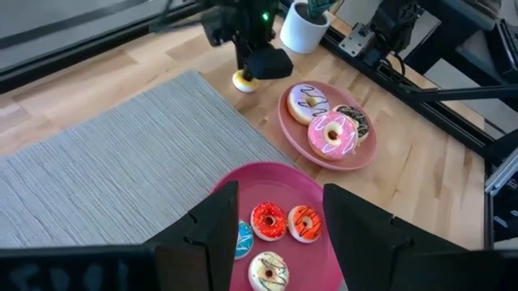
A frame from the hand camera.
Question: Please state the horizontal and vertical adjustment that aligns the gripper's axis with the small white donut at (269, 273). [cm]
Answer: left 0.1 and down 19.2

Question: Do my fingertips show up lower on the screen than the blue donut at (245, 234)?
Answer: no

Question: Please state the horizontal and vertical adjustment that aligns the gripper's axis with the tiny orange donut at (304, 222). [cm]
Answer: right 4.9 and down 16.4

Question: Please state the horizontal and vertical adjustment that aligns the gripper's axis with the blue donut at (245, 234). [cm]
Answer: left 3.0 and down 15.4

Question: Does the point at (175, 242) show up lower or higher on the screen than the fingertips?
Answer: lower

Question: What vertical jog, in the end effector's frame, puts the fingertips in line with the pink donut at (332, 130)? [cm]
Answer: down 6.9

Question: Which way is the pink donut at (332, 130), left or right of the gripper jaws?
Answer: right

